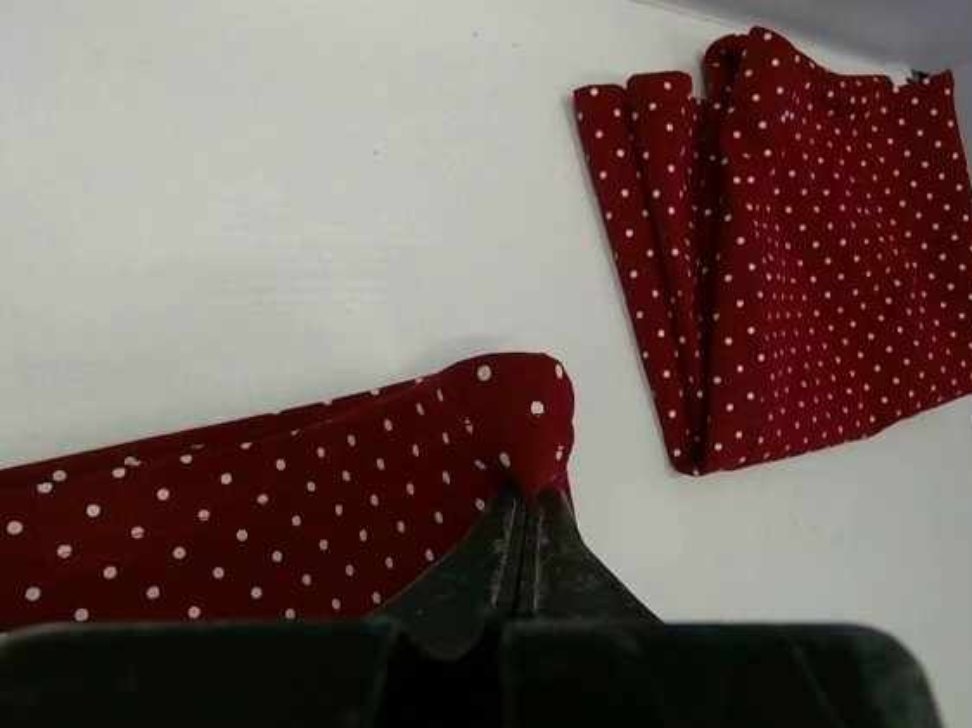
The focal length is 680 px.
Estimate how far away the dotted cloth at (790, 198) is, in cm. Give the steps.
Actual size ~ 20.8 cm
Endpoints: (746, 37), (857, 438)
Apparent size = sqrt((857 - 746)**2 + (438 - 37)**2) = 416 px
Distance from the camera = focal length * actual size / apparent size = 680 * 20.8 / 416 = 34.0 cm
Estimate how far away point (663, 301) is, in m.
0.301
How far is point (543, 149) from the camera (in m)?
0.291
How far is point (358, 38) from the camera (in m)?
0.250
